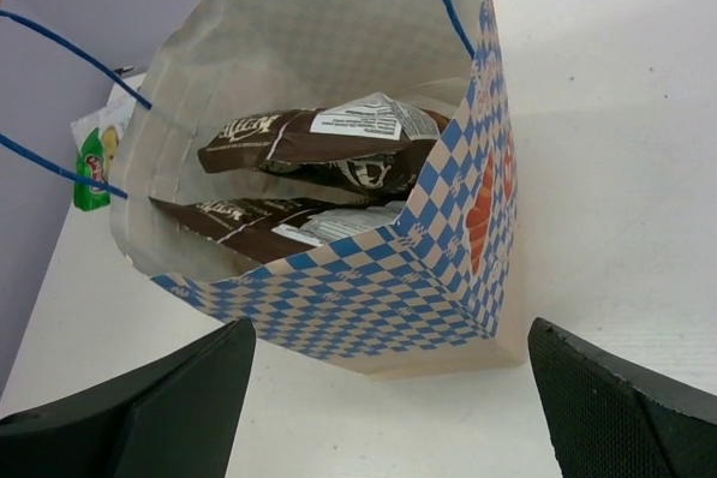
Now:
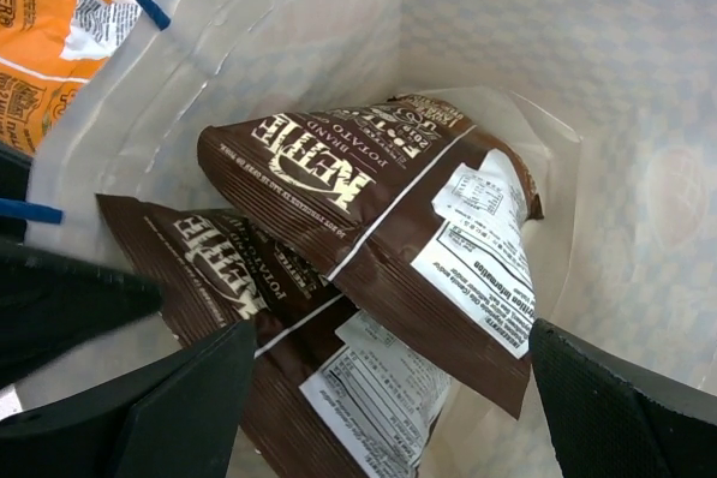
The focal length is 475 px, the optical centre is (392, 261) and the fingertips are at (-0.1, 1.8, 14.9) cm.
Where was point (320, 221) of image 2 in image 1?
[259, 145]
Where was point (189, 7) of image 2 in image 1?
[161, 98]
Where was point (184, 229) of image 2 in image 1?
[201, 205]
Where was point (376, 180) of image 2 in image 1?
[282, 115]
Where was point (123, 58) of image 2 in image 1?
[135, 126]
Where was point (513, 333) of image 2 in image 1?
[385, 128]
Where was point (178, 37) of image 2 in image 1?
[161, 113]
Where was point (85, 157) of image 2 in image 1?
[134, 179]
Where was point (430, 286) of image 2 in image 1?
[322, 134]
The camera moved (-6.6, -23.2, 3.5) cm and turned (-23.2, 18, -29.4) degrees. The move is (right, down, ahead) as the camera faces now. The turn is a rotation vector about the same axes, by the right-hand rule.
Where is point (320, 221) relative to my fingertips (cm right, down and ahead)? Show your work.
Match in image 1: (259, 145)
Lens distortion: small
Corrected for the turn = (259, 145) rotated by (23.2, -18, 29.4) degrees = (194, -256)
Parallax in y = -256 - 221 = -477 px
Pixels from centre = -256 - 261 = -517 px
Depth = (focal length × move down - pixels from centre × move ahead) / parallax = (475 × (-23.2) - (-517) × 3.5) / (-477) = (-11020 - (-1809.5)) / (-477) = -9210.5 / (-477) = 19.3 cm
Right of the camera = (x - centre x) × depth / focal length = (320 - 392) × 19.3 / 475 = -2.9 cm
Down from the camera = (y - centre y) × depth / focal length = (221 - 261) × 19.3 / 475 = -1.6 cm
Offset = (right, down, depth) - fingertips = (-2.9, -1.6, 19.3) - (-0.1, 1.8, 14.9) = (-2.8, -3.4, 4.4) cm
Between the fingers? no
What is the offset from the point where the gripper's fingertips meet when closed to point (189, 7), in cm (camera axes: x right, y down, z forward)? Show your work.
Match in image 1: (161, 98)
Lens distortion: small
Corrected for the turn = (161, 98) rotated by (23.2, -18, 29.4) degrees = (61, -484)
Parallax in y = -484 - 7 = -491 px
Pixels from centre = -484 - 261 = -745 px
Depth = (focal length × move down - pixels from centre × move ahead) / parallax = (475 × (-23.2) - (-745) × 3.5) / (-491) = (-11020 - (-2607.5)) / (-491) = -8412.5 / (-491) = 17.1 cm
Right of the camera ≈ -7.5 cm
Down from the camera ≈ -9.3 cm
Offset = (right, down, depth) - fingertips = (-7.5, -9.3, 17.1) - (-0.1, 1.8, 14.9) = (-7.4, -11.1, 2.2) cm
Between the fingers? no
